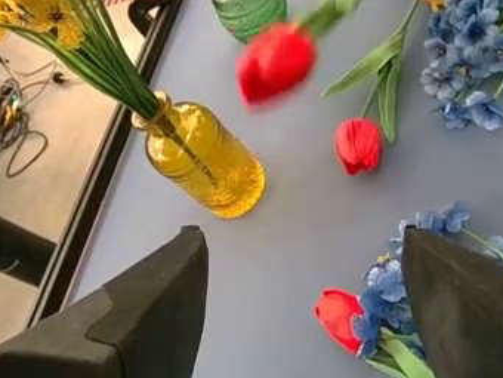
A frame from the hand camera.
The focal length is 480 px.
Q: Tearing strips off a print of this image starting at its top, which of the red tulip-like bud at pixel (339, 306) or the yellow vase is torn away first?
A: the yellow vase
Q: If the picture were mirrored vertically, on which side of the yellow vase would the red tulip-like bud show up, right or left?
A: right
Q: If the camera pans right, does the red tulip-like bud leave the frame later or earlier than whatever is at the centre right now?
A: later
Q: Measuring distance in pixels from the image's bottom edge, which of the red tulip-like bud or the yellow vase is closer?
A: the red tulip-like bud
